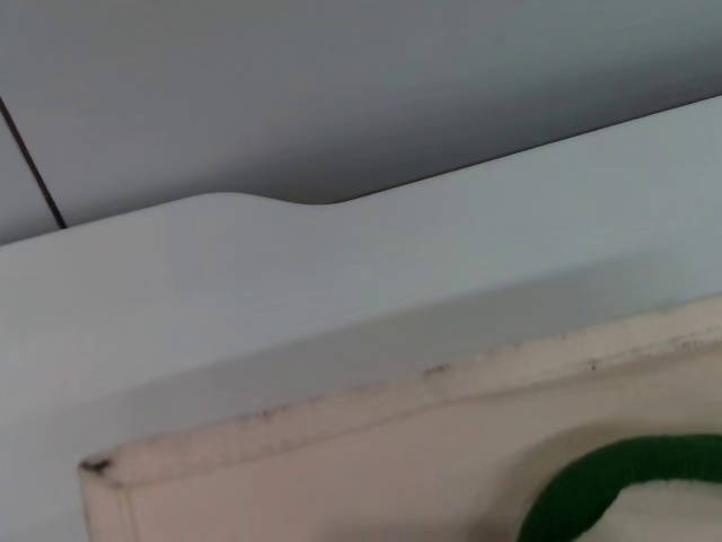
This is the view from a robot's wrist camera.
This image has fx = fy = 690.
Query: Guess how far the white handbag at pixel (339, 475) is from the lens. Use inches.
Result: The camera sees the white handbag at pixel (339, 475) at a depth of 8.2 inches.
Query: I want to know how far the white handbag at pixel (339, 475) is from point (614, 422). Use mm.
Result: The distance separating the white handbag at pixel (339, 475) and point (614, 422) is roughly 87 millimetres.
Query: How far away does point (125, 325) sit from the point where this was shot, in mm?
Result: Along the camera's viewing axis, point (125, 325) is 270 millimetres out.
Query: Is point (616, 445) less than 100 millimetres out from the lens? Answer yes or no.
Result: No.
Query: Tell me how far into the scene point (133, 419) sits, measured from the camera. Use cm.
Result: The depth of point (133, 419) is 25.5 centimetres.
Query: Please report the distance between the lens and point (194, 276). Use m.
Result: Seen from the camera, point (194, 276) lies at a depth of 0.280 metres.
